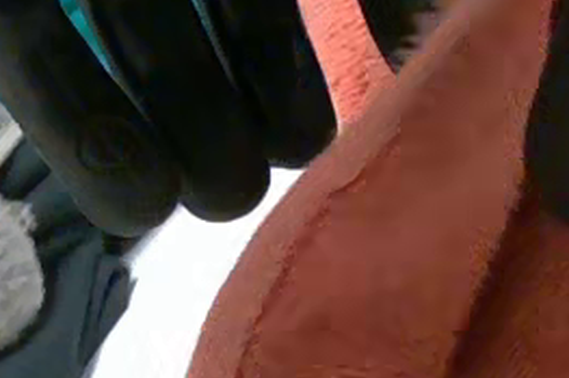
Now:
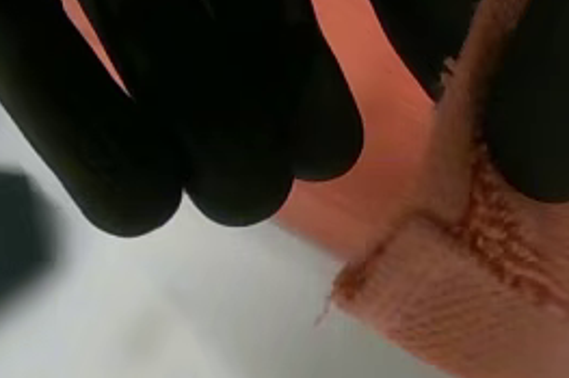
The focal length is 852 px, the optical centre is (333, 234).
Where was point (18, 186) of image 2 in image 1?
out of view
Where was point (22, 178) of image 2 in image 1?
out of view
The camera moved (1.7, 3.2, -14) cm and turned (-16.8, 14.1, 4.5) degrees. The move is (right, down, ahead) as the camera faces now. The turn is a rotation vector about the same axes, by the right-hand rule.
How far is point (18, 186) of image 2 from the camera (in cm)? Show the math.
Match in image 1: out of view, so can't triangulate
Estimated depth ≈ 30.7 cm
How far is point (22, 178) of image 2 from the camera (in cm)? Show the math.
Match in image 1: out of view, so can't triangulate
Estimated depth ≈ 31.0 cm
